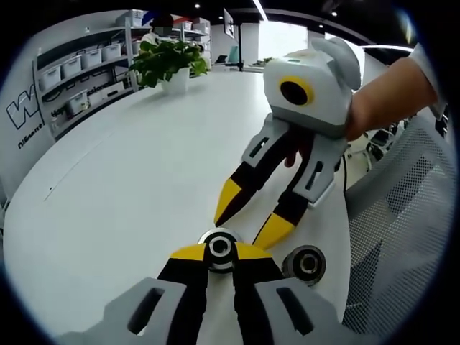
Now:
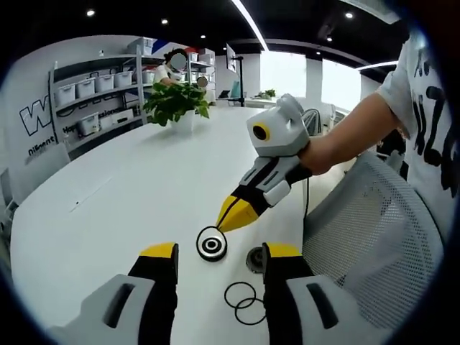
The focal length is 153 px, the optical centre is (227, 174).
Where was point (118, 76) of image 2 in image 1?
[106, 49]
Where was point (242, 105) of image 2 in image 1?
[240, 70]
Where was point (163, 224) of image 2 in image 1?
[144, 208]
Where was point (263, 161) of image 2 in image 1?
moved
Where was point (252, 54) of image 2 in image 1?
[250, 24]
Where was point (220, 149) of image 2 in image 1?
[221, 106]
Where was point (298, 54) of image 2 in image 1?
[299, 25]
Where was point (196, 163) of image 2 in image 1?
[192, 121]
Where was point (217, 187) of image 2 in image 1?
[222, 149]
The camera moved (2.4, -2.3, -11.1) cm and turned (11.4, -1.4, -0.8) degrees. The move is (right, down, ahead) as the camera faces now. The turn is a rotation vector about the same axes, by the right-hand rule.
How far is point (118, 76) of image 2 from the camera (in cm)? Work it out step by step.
Same point in image 1: (106, 49)
Lens distortion: too large to triangulate
Depth by eye ~ 141.2 cm
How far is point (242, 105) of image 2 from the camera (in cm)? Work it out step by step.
Same point in image 1: (240, 70)
Lens distortion: too large to triangulate
Depth by eye ~ 196.4 cm
